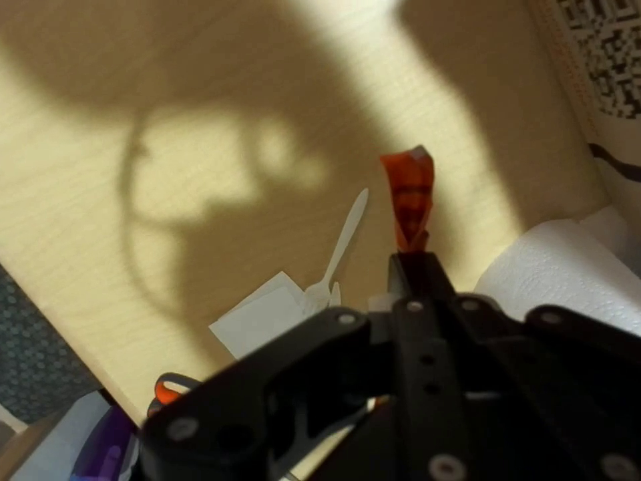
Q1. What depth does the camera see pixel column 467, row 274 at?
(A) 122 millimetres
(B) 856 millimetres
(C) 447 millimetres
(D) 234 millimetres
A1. C

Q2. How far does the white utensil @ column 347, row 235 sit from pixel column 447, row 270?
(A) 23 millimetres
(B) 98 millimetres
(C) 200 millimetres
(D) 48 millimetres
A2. B

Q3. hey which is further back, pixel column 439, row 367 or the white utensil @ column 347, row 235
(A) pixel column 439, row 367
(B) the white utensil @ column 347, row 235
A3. B

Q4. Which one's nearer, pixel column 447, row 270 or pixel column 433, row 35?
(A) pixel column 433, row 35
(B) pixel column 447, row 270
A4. A

